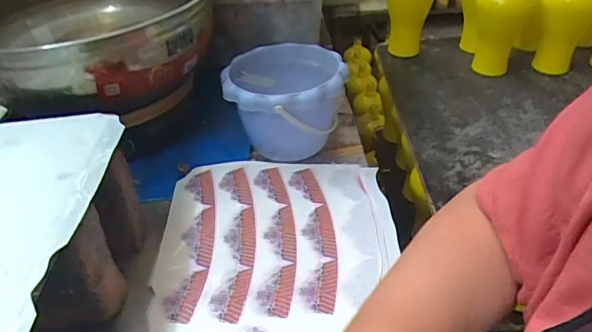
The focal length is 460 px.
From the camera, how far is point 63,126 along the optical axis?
18.21 inches

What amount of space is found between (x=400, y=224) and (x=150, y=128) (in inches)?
30.41

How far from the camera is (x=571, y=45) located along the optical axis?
3.051 feet

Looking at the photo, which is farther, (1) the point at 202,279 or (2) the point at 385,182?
(2) the point at 385,182

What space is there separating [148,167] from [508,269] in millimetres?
464

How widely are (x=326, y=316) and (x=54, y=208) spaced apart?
25.1 centimetres

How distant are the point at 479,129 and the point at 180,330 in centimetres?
61.5

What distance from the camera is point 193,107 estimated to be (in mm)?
667

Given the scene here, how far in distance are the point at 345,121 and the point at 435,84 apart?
347 millimetres

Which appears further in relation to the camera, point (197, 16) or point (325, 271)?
point (197, 16)

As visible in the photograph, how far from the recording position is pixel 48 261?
32.2 centimetres

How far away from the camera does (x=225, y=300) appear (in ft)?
1.457

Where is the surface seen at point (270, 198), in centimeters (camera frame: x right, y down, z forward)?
(-3.1, 3.9, 55.4)

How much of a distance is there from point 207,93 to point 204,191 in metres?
0.181

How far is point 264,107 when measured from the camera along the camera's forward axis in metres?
0.540

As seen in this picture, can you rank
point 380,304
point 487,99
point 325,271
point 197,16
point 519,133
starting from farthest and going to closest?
point 487,99 → point 519,133 → point 197,16 → point 325,271 → point 380,304

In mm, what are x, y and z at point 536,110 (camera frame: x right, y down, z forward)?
(445, -103, 850)

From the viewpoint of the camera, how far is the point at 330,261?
476mm

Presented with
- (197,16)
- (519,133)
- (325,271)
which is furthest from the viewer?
(519,133)

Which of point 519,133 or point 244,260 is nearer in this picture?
point 244,260

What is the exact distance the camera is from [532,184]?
29.8cm

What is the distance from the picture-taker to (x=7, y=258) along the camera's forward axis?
32.9 cm

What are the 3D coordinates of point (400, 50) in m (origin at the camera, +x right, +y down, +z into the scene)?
(0.319, -0.354, 1.412)
